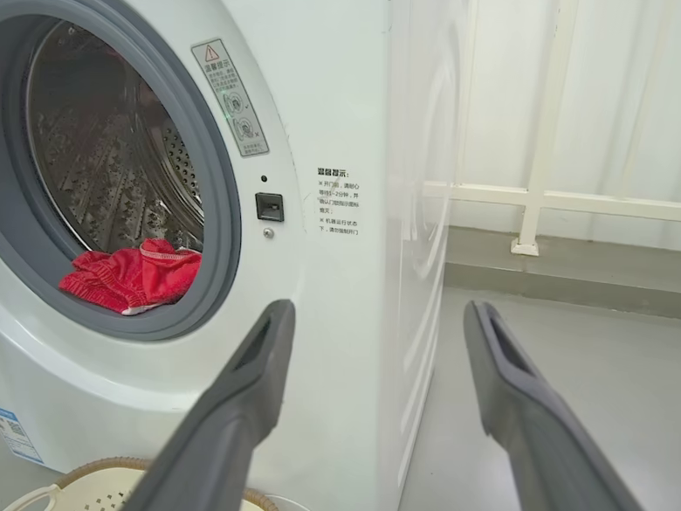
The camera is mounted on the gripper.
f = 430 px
What's the distance to the point at (220, 184) from the camera position?
Options: 35.5 inches | 13.4 inches | 57.9 inches | 21.8 inches
Answer: 13.4 inches
Seen from the camera, which is farther off, the point at (303, 204) or the point at (172, 403)?
Options: the point at (172, 403) | the point at (303, 204)
Answer: the point at (172, 403)
Estimate the true distance between the point at (172, 403) and the point at (220, 184).
Options: 3.5 inches | 5.0 inches | 10.5 inches | 7.3 inches
Answer: 10.5 inches
how far apart the point at (72, 303) and the point at (105, 263)
Options: 1.2 inches | 2.2 inches
Answer: 2.2 inches
what is distance of the point at (21, 198) to the camera
Options: 9.6 inches | 19.3 inches
Answer: 19.3 inches
Could you estimate how far the point at (18, 176) is from the camera?
Options: 12.8 inches | 19.4 inches | 44.3 inches | 29.3 inches
Answer: 19.4 inches
